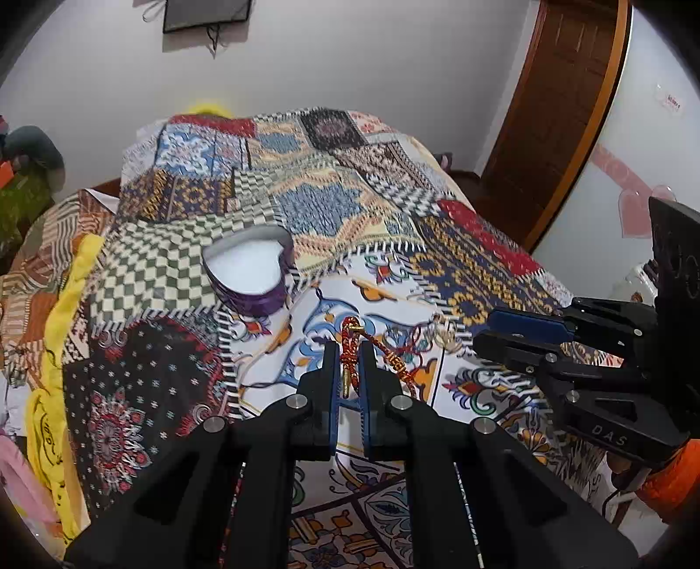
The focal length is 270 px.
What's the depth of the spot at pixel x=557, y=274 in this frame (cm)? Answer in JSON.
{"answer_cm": 102.7}
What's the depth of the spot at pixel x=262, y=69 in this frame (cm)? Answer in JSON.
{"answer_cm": 94.5}
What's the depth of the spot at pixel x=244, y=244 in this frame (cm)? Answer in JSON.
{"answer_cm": 28.0}
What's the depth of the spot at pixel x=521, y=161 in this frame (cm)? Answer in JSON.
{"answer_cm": 156.5}
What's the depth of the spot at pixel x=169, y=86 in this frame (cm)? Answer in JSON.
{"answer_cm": 78.7}
